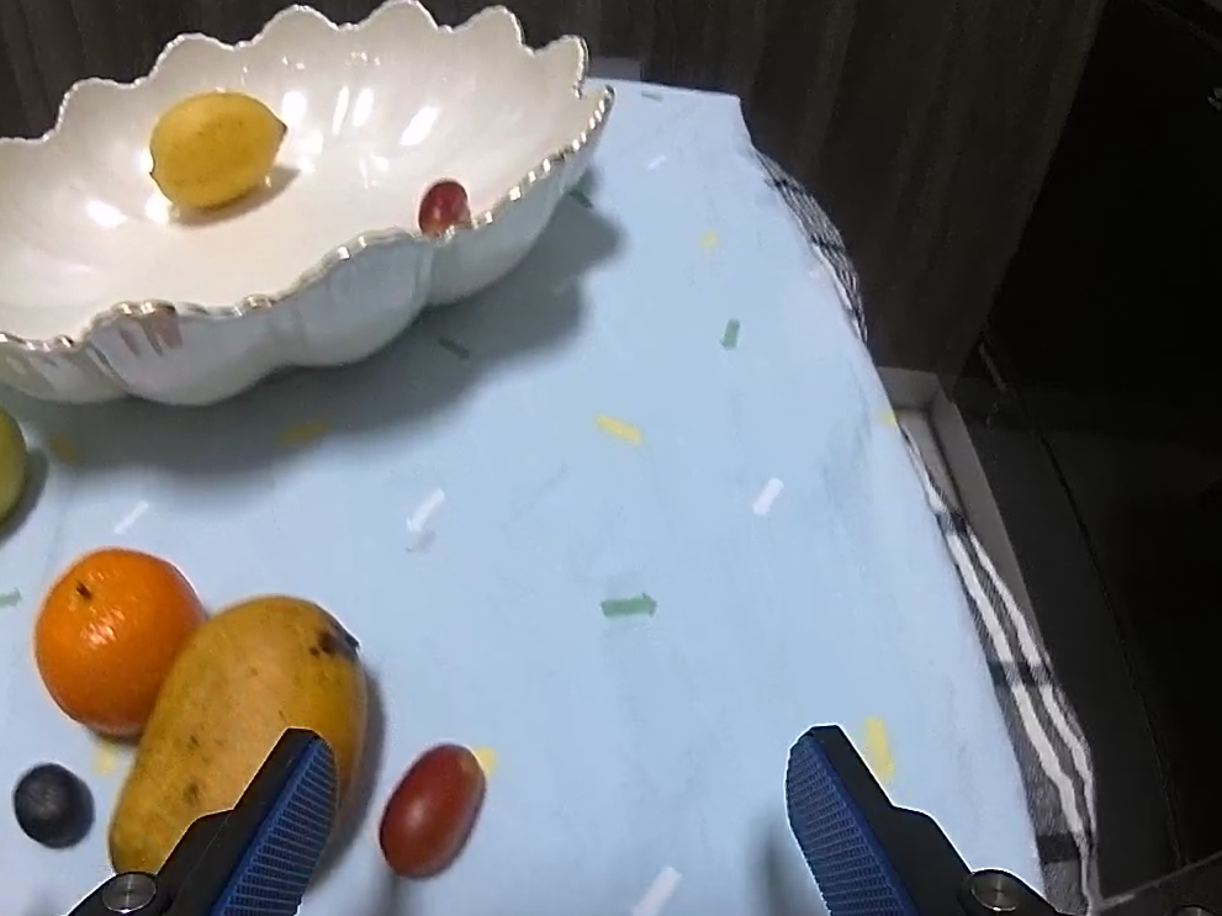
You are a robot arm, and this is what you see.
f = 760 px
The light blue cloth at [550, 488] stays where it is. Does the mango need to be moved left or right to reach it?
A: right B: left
A
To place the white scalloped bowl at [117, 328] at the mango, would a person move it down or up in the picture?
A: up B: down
B
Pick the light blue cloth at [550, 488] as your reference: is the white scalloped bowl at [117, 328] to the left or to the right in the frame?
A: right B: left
B
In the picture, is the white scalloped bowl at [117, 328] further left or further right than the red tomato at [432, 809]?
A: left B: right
A
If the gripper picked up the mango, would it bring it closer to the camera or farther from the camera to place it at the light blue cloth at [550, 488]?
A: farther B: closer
A
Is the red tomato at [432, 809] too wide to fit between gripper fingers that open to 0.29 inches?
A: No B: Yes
B
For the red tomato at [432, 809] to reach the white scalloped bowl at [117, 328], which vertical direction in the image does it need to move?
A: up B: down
A
